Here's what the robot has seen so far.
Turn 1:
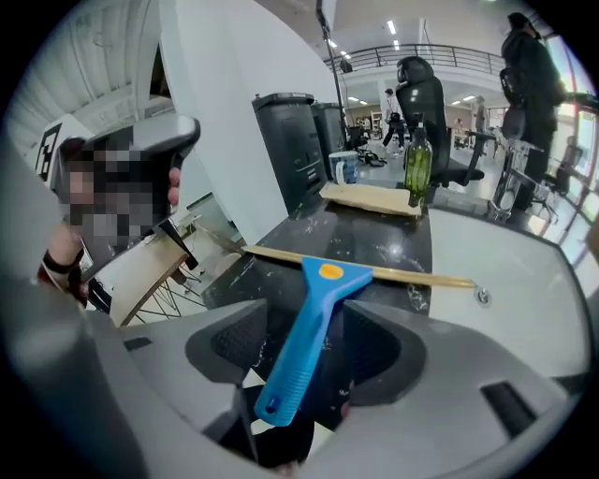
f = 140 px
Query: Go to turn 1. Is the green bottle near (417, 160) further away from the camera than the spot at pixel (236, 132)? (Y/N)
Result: N.
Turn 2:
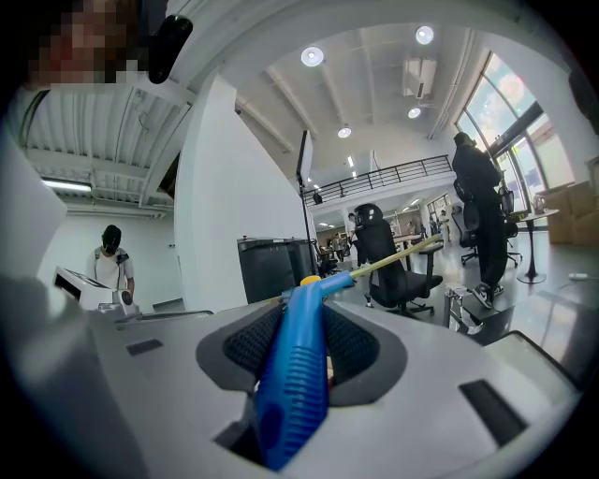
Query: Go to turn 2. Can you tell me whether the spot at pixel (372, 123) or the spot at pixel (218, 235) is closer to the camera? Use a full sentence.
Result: Out of the spot at pixel (372, 123) and the spot at pixel (218, 235), closest to the camera is the spot at pixel (218, 235).
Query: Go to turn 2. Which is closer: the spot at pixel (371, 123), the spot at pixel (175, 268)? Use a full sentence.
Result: Of the spot at pixel (371, 123) and the spot at pixel (175, 268), the one in front from the camera's view is the spot at pixel (175, 268).
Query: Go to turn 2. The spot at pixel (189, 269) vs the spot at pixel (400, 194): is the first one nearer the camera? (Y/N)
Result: Y.
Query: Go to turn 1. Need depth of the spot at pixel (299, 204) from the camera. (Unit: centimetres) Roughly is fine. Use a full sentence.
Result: The spot at pixel (299, 204) is at a depth of 112 cm.
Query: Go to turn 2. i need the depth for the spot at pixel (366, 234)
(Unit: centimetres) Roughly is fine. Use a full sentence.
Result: The camera sees the spot at pixel (366, 234) at a depth of 108 cm.
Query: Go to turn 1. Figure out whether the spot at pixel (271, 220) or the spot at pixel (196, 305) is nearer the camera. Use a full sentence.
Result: Comparing the spot at pixel (196, 305) with the spot at pixel (271, 220), the nearer to the camera is the spot at pixel (271, 220).
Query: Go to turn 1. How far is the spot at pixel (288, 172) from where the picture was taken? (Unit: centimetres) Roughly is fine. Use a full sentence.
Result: The estimated depth of the spot at pixel (288, 172) from the camera is 95 cm.
